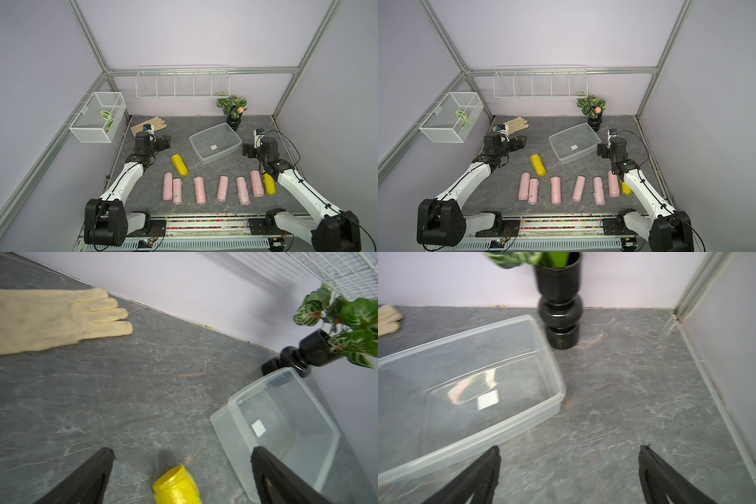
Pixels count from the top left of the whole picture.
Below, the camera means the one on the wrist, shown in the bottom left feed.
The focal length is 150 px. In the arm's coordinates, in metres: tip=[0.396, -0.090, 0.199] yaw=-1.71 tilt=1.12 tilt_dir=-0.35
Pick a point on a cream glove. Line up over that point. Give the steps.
Cream glove: pixel (37, 320)
Going straight down, the gripper lands at: (134, 469)
Gap right in the image ≈ -0.215 m
Gap up in the image ≈ 0.213 m
Image right, in the arm's axes = (cos(yaw), sin(yaw)) = (cos(-1.71), sin(-1.71)) = (-0.139, -0.990)
Image up, in the arm's axes = (-sin(yaw), cos(yaw)) = (0.990, -0.139)
Move = gap right × image right + gap up × image up = -0.215 × (-0.139, -0.990) + 0.213 × (0.990, -0.139) = (0.241, 0.183) m
Target = tip + move = (0.396, -0.090) + (0.241, 0.183) = (0.637, 0.093) m
Length of the move = √(0.241² + 0.183²) = 0.303 m
Lined up to begin with (within 0.02 m)? 0.303 ≥ 0.02, so no
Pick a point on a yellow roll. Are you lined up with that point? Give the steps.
Yellow roll: pixel (176, 486)
Going straight down, the gripper lands at: (134, 469)
Gap right in the image ≈ 0.055 m
Gap up in the image ≈ -0.020 m
Image right, in the arm's axes = (cos(yaw), sin(yaw)) = (cos(-1.71), sin(-1.71)) = (-0.139, -0.990)
Image up, in the arm's axes = (-sin(yaw), cos(yaw)) = (0.990, -0.139)
Move = gap right × image right + gap up × image up = 0.055 × (-0.139, -0.990) + (-0.020) × (0.990, -0.139) = (-0.027, -0.052) m
Target = tip + move = (0.396, -0.090) + (-0.027, -0.052) = (0.369, -0.142) m
Length of the move = √((-0.027)² + (-0.052)²) = 0.059 m
Lined up (within 0.02 m)? 0.059 ≥ 0.02, so no
